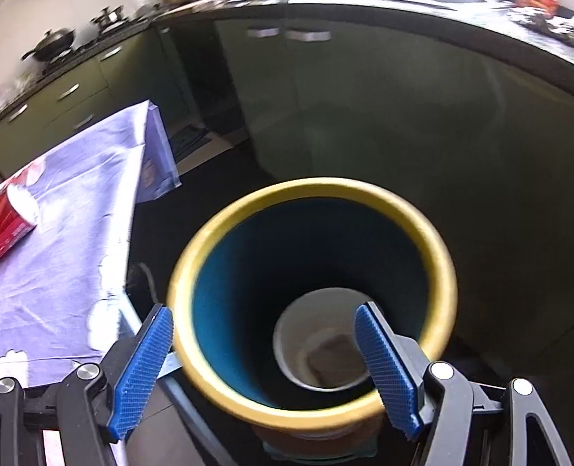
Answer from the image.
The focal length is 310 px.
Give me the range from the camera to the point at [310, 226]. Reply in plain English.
From the viewpoint of this photo, the point at [310, 226] is 13.0 inches away.
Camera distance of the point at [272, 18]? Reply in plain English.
The estimated depth of the point at [272, 18] from the camera is 23.8 inches.
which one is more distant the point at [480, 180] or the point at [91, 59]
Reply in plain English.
From the camera's viewpoint, the farther of the point at [480, 180] and the point at [91, 59] is the point at [91, 59].
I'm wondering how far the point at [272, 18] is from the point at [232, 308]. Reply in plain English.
Between the point at [232, 308] and the point at [272, 18], the distance is 25.7 inches.
